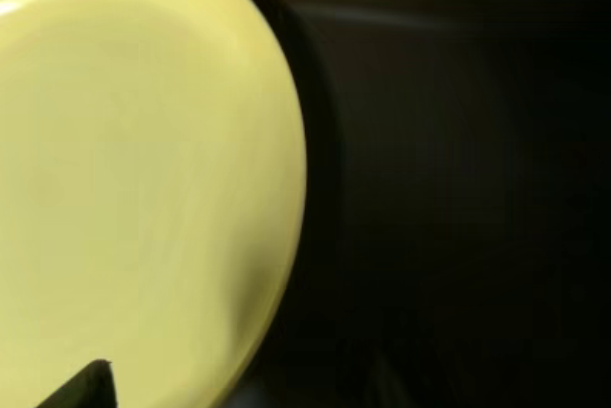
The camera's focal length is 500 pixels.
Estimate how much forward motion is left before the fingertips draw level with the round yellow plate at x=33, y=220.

7.9 cm.

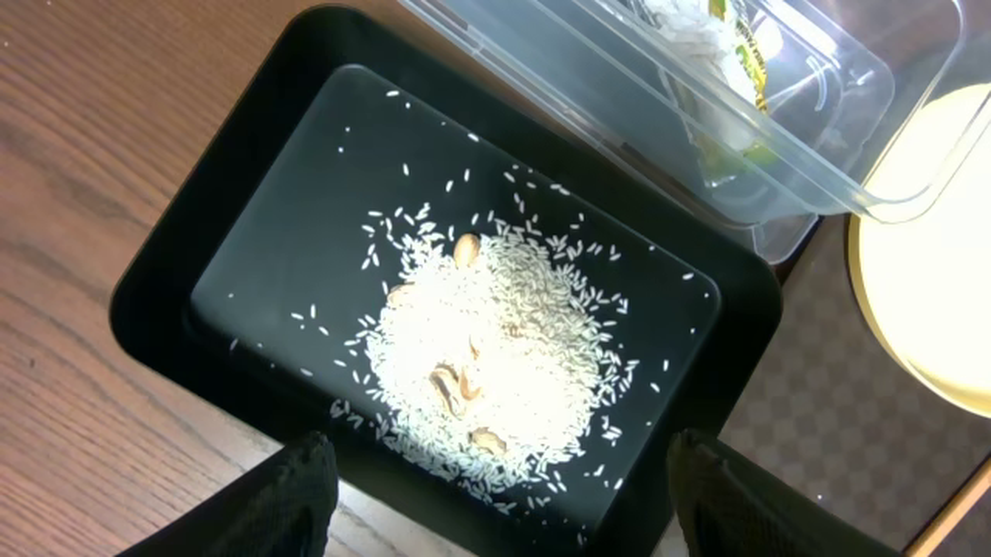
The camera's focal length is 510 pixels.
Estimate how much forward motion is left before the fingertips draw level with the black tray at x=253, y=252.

16.9 cm.

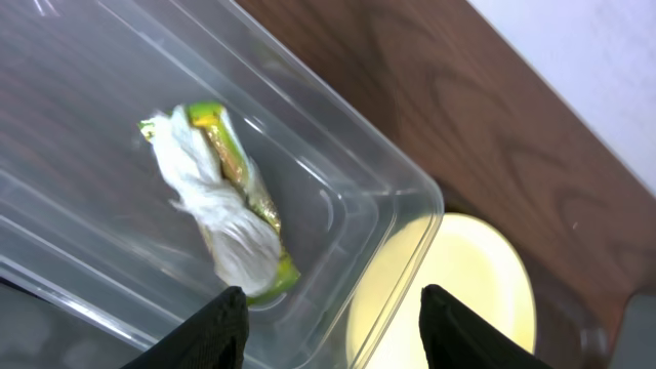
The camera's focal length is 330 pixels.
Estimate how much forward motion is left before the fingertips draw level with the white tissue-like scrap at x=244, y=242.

9.9 cm.

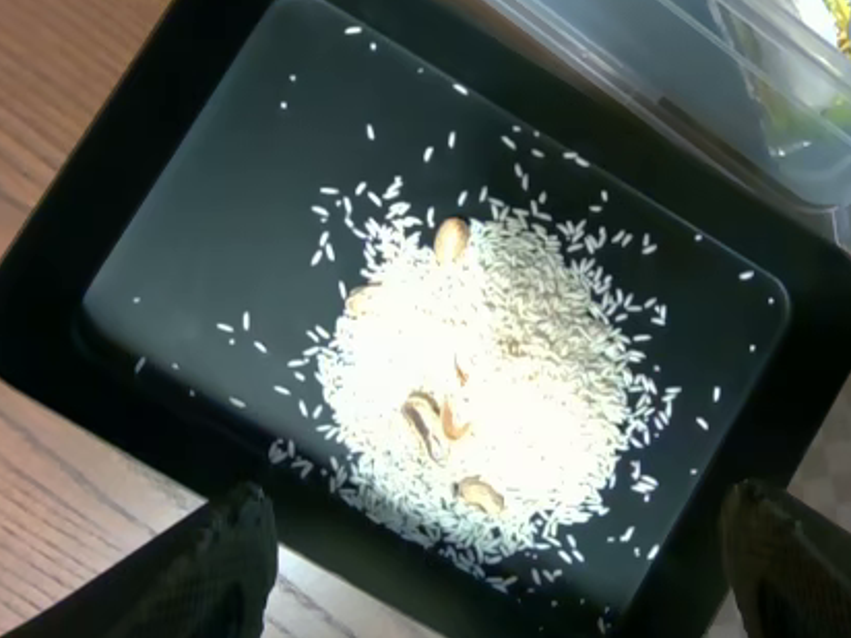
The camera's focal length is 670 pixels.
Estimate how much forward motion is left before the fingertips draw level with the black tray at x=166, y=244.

16.9 cm.

